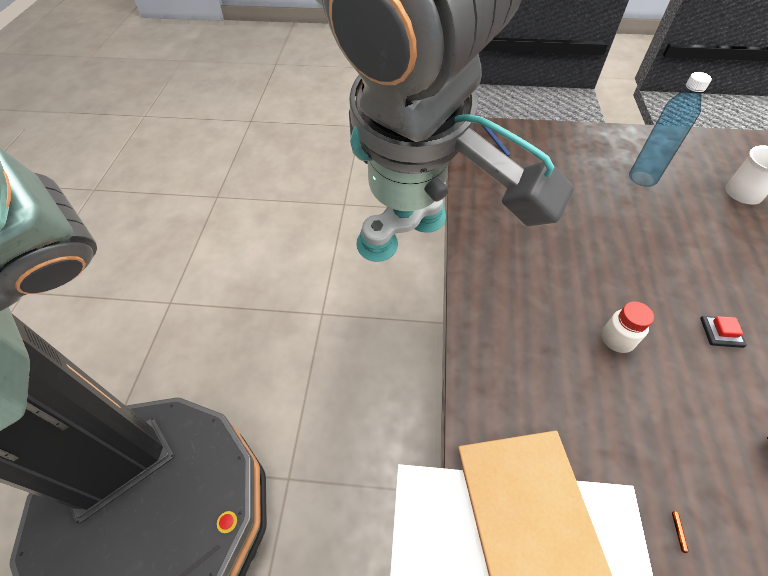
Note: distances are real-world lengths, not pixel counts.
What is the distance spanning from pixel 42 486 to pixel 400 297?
1201mm

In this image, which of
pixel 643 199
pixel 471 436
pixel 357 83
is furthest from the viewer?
pixel 643 199

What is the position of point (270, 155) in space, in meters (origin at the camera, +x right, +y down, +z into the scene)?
(-0.575, -0.671, 2.304)

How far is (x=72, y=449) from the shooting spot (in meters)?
0.93

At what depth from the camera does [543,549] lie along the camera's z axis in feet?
2.02

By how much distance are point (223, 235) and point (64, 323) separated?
679 mm

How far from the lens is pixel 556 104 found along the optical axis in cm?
171.3

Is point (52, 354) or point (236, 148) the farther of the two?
point (236, 148)

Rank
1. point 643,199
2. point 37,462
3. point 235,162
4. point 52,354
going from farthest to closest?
1. point 235,162
2. point 643,199
3. point 37,462
4. point 52,354

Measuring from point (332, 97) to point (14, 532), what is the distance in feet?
7.69

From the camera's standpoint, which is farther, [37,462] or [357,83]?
[37,462]

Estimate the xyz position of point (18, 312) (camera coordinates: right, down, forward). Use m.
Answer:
(-1.410, 0.095, 1.755)

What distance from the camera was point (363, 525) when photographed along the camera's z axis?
1312mm

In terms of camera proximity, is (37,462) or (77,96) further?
(77,96)

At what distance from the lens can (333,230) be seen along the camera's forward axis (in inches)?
78.57

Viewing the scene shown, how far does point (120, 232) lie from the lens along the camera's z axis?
199.8 centimetres

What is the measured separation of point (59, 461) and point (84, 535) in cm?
28.4

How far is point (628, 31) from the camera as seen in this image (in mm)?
3009

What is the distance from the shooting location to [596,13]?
1558 mm

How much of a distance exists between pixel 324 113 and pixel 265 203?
2.436 ft

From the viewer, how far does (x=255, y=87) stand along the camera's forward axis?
267.5 centimetres

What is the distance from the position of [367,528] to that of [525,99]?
158.6 cm

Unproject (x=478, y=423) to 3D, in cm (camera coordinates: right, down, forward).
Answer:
(15.3, 21.9, 73.4)
